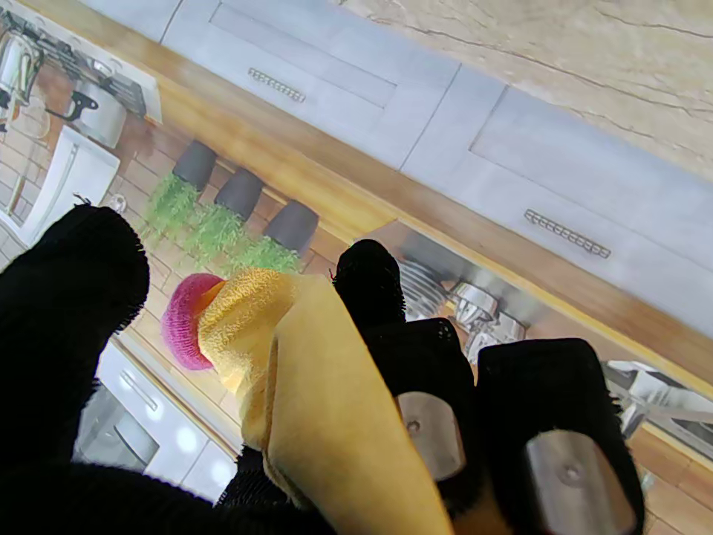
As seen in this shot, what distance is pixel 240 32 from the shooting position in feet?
1.586

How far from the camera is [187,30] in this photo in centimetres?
50.4

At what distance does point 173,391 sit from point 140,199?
0.812ft

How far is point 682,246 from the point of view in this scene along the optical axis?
333mm

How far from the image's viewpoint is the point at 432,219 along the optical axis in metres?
0.398

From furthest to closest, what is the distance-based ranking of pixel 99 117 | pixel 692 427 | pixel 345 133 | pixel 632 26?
1. pixel 99 117
2. pixel 345 133
3. pixel 692 427
4. pixel 632 26

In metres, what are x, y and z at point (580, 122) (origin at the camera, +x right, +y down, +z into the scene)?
(0.202, -0.131, 0.367)

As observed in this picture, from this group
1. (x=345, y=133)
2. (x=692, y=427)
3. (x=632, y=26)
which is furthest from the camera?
(x=345, y=133)

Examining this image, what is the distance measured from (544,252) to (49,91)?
666 mm

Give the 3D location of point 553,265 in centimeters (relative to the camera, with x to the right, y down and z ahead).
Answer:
(17.6, -0.1, 36.0)

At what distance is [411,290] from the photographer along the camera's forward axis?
391mm

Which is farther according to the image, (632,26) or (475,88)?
(475,88)

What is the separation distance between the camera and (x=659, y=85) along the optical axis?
25.1 cm

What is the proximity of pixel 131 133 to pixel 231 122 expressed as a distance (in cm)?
15.4

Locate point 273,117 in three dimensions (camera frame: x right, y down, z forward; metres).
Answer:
(-0.094, -0.171, 0.470)

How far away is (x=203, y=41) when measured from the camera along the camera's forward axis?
49.9 centimetres

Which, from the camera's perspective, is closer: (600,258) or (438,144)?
(600,258)

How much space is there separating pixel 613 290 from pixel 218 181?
427 mm

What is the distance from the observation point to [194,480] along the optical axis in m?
0.411

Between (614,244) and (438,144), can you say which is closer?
(614,244)

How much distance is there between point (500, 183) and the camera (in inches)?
15.11

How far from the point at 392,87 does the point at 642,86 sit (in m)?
0.231

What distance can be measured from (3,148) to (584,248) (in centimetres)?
77.3
